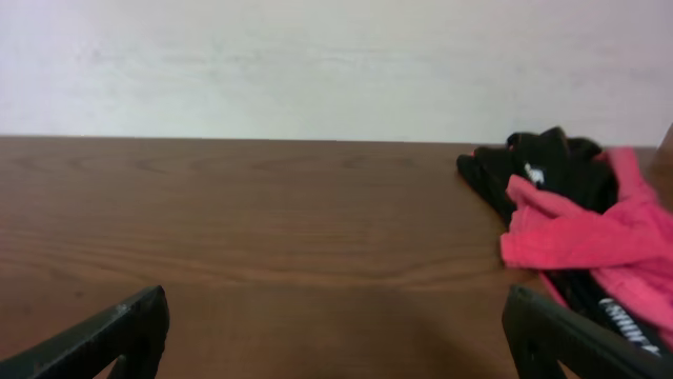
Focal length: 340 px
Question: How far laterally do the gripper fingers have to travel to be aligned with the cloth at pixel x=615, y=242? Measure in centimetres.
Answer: 23.8 cm to the right.

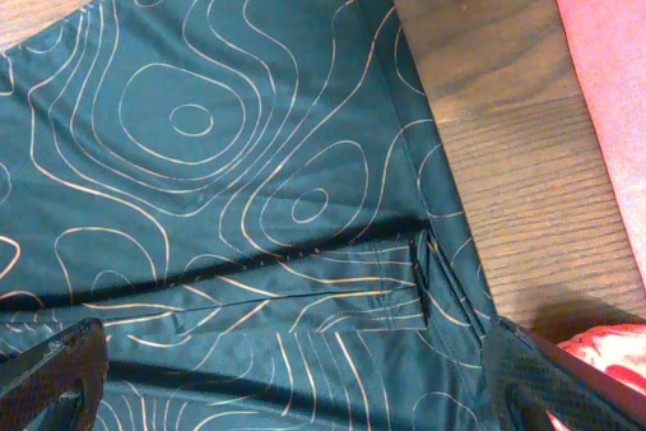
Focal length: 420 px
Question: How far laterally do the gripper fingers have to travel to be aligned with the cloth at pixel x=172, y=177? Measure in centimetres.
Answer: 7.9 cm to the left.

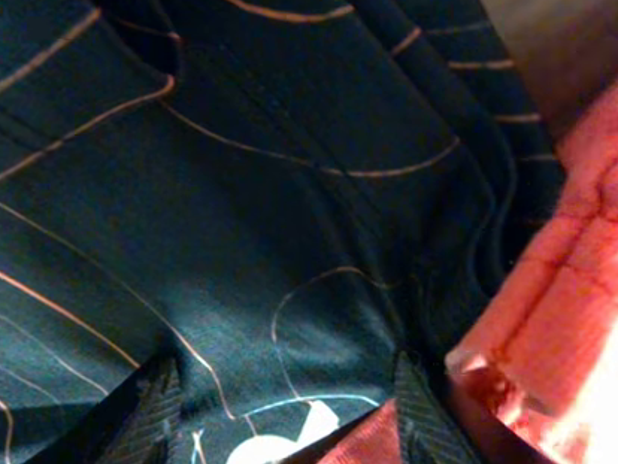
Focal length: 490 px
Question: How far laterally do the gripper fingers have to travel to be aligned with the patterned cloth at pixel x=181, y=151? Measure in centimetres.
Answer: 1.7 cm to the left.

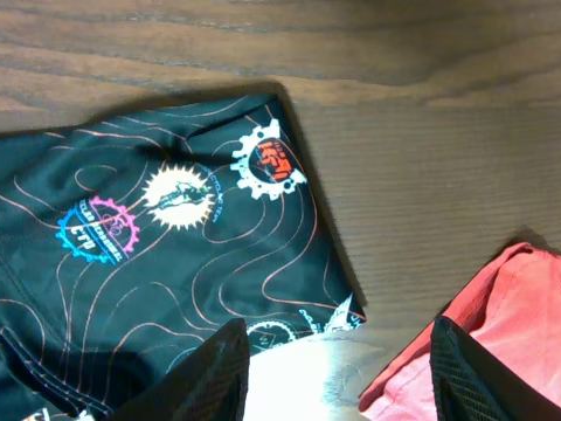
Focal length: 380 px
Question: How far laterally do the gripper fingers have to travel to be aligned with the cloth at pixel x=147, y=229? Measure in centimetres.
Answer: 12.3 cm to the left.

